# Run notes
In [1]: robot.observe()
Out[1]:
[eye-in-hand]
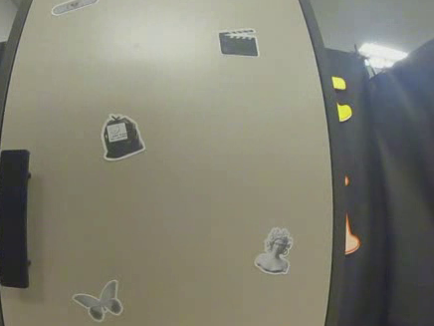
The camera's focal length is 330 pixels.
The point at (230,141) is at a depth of 0.315 metres.
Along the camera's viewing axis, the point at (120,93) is 0.310 metres out.
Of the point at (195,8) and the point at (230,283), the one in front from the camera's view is the point at (230,283).
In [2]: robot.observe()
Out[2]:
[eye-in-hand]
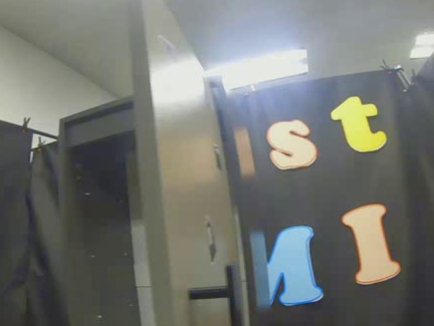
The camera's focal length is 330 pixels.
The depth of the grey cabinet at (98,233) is 0.696 metres.
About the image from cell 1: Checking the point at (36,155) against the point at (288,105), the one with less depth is the point at (36,155).
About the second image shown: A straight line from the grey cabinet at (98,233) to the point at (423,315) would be 0.966 metres long.
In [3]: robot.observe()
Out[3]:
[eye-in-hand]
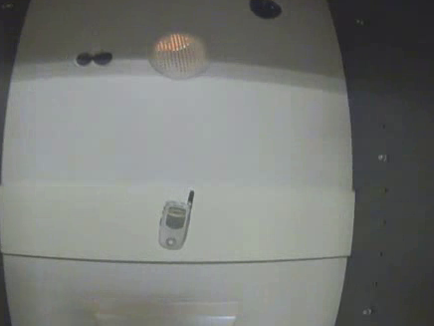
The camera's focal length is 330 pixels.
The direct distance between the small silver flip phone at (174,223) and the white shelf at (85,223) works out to 0.081 metres.
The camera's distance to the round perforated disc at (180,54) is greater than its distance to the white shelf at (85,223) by 0.044 metres.
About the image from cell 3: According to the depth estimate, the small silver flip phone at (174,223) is 0.281 metres from the camera.
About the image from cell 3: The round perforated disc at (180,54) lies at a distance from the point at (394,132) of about 0.215 metres.
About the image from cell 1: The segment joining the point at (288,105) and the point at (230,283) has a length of 0.212 metres.
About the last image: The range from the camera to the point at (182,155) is 0.292 metres.
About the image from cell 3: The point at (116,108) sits 0.289 metres from the camera.
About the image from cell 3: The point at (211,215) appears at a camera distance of 0.288 metres.
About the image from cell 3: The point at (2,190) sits 0.255 metres from the camera.
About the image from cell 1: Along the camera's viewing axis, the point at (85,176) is 0.287 metres out.
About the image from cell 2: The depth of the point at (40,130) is 1.650 metres.
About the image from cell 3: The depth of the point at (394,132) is 0.254 metres.
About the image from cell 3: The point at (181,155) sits 0.292 metres from the camera.
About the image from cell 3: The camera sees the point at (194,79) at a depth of 0.308 metres.
